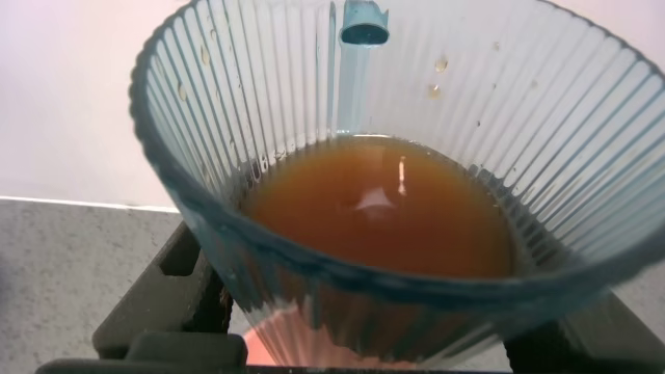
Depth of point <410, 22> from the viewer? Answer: 11.8 cm.
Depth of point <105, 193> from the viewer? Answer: 37.3 cm.
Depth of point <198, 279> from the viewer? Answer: 7.5 cm.
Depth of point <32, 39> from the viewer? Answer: 24.1 cm.
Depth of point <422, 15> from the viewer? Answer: 11.7 cm.
